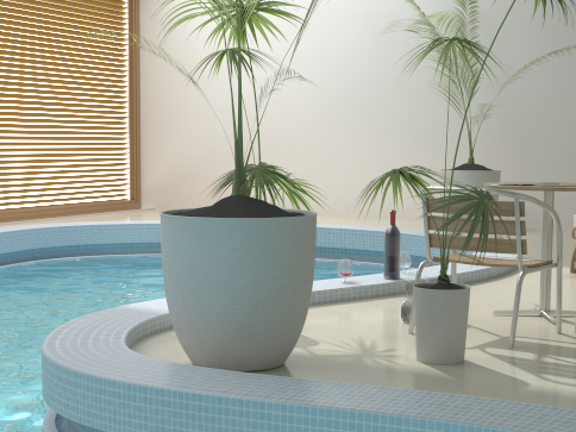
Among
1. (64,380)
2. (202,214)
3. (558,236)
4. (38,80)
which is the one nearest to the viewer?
(64,380)

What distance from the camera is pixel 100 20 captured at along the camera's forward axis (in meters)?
13.9

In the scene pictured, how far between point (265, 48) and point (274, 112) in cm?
82

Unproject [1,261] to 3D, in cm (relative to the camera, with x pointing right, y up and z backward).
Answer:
(-273, -43, -1006)

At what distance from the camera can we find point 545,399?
3897mm

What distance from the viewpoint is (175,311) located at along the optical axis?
432cm

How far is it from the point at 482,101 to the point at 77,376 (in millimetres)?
9150

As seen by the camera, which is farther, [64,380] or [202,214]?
[202,214]

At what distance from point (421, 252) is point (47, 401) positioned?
6098mm

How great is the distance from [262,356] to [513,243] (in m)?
1.43

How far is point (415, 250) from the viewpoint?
998cm

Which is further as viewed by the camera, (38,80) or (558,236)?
(38,80)

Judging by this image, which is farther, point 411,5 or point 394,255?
point 411,5

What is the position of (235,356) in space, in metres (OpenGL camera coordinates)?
(-0.21, -0.57, -4.25)

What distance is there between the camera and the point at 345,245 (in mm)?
10597

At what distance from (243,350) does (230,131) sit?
974 cm

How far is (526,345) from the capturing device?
4932 millimetres

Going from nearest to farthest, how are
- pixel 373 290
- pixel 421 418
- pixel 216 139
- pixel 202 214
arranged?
pixel 421 418
pixel 202 214
pixel 373 290
pixel 216 139

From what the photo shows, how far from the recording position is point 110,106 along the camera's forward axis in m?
14.1

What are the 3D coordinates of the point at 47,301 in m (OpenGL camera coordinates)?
(-1.79, -0.64, -7.83)

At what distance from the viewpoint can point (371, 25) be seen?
12897mm

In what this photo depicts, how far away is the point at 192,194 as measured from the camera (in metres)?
14.1

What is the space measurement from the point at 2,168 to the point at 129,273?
347 centimetres
